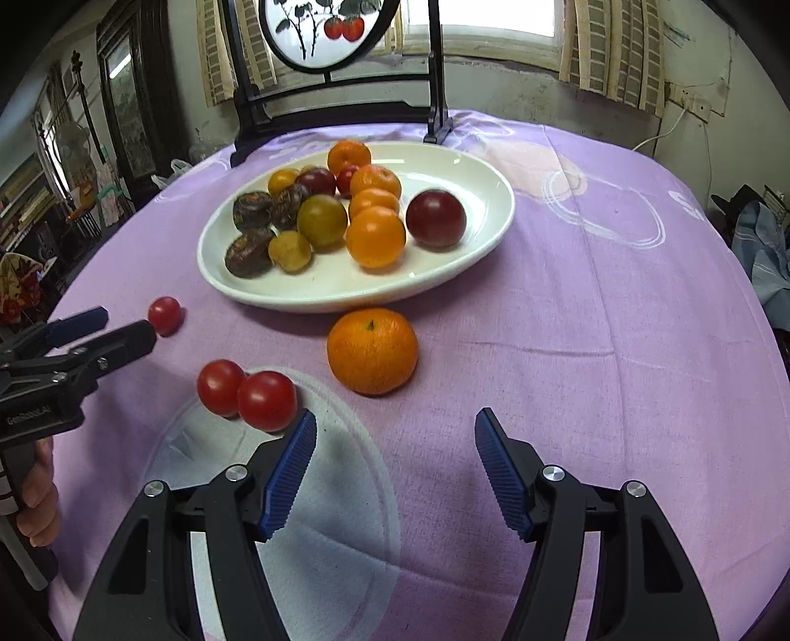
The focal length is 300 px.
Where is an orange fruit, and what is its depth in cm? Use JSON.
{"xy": [371, 345], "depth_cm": 13.3}
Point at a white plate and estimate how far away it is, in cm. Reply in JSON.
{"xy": [333, 283], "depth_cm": 19.1}
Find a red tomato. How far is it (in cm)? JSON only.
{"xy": [267, 395], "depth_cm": 12.9}
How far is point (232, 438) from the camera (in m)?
0.14
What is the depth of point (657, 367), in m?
0.14
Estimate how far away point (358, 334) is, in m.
0.14
